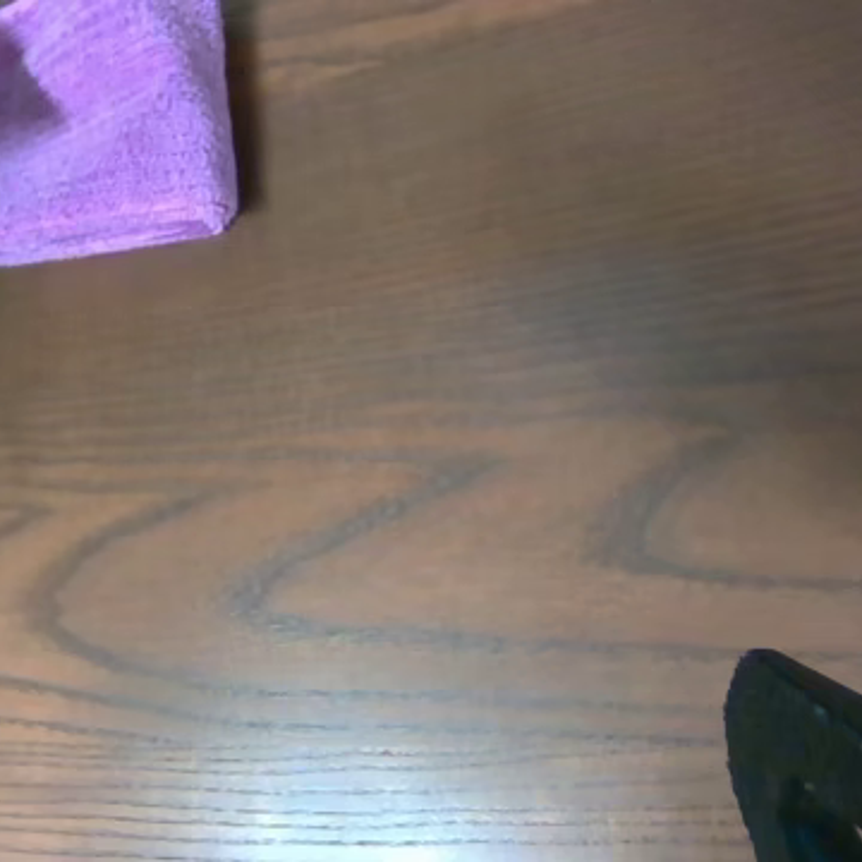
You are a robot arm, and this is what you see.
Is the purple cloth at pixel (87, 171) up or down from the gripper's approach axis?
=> up
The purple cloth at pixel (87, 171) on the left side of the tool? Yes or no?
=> yes
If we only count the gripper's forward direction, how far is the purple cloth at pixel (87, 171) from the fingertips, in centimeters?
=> 26.9
